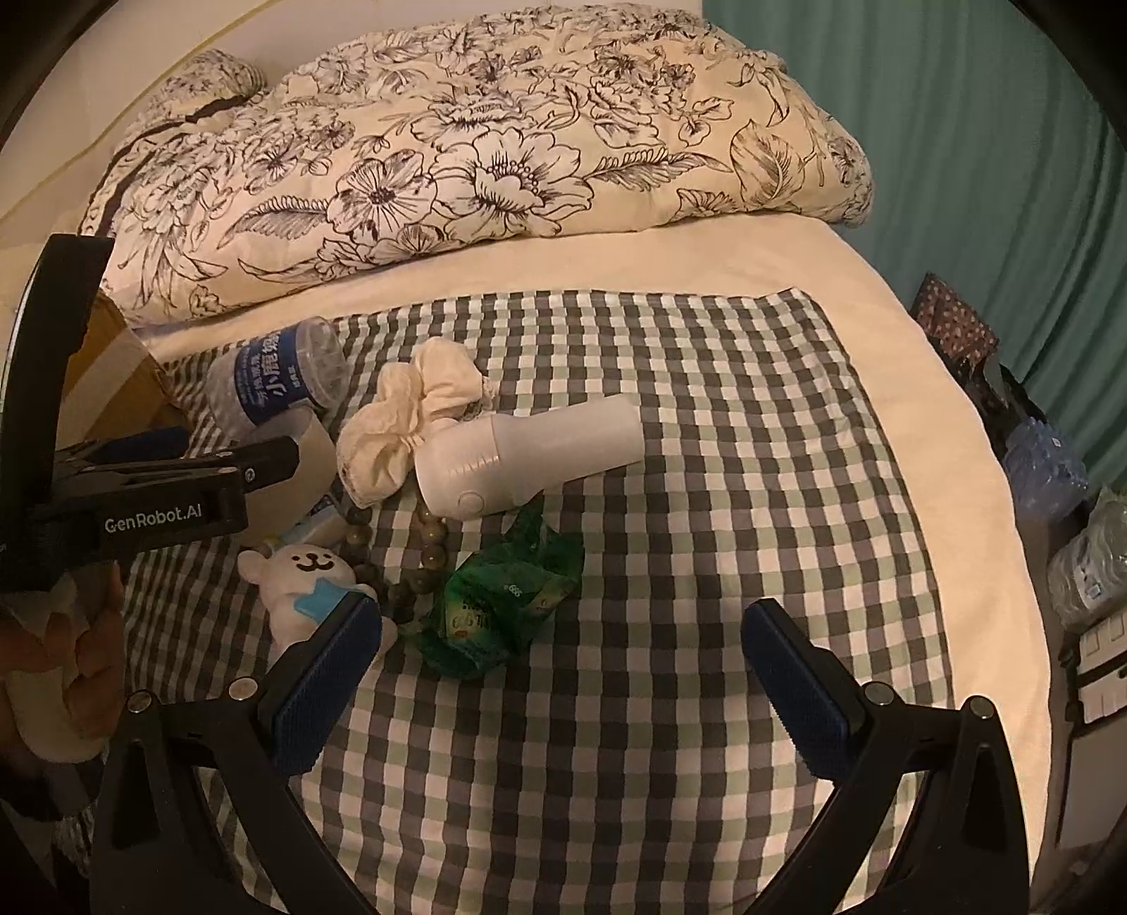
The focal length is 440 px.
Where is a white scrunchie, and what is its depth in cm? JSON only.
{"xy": [377, 443], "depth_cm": 17.4}
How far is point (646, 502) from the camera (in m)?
0.193
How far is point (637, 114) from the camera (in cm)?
29.6
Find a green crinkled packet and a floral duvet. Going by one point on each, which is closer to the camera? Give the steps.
Green crinkled packet: pixel (499, 598), depth ≈ 14.4 cm
Floral duvet: pixel (420, 141), depth ≈ 29.1 cm
Comparison: 14.4 < 29.1
Closer to the camera: green crinkled packet
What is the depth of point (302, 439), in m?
0.185
